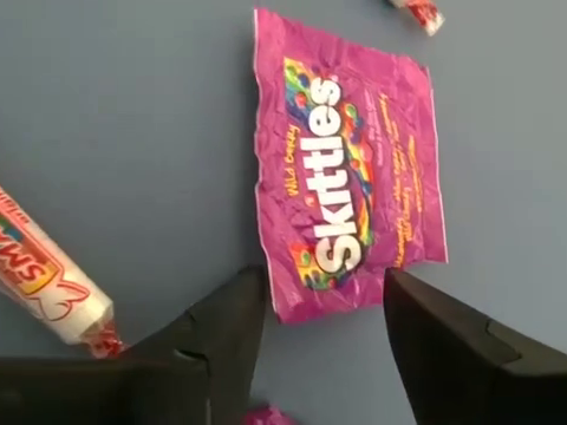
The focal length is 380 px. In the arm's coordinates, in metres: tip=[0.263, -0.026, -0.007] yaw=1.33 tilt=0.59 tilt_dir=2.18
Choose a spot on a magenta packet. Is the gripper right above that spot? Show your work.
Magenta packet: at (349, 198)
Spot straight below the gripper: (326, 279)
Error right in the image ~ 0.008 m
Error up in the image ~ 0.023 m
Image right, in the arm's axes = (cos(yaw), sin(yaw)) = (cos(1.33), sin(1.33)) = (0.238, 0.971)
Image up, in the arm's axes = (-sin(yaw), cos(yaw)) = (-0.971, 0.238)
Move = error right * image right + error up * image up = 0.008 * (0.238, 0.971) + 0.023 * (-0.971, 0.238) = (-0.020, 0.013) m
Target = tip + move = (0.263, -0.026) + (-0.020, 0.013) = (0.243, -0.013) m
Distance to move = sqrt((-0.020)**2 + 0.013**2) = 0.024 m
Lined up (within 0.02 m)? 0.024 >= 0.02, so no
